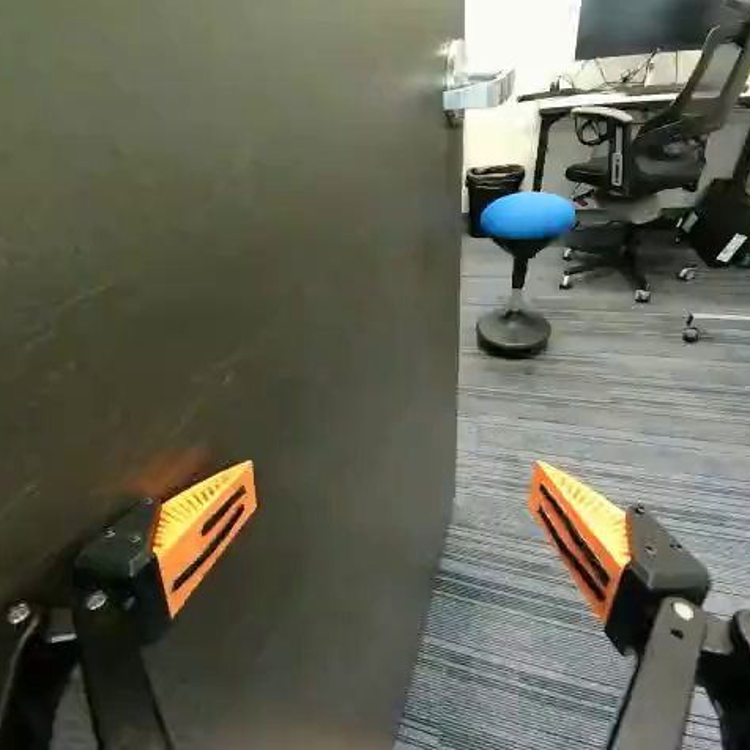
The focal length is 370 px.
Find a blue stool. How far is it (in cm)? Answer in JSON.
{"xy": [522, 222], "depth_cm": 125.8}
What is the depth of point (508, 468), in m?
1.194
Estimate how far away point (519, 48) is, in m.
2.104
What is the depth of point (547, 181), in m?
2.485
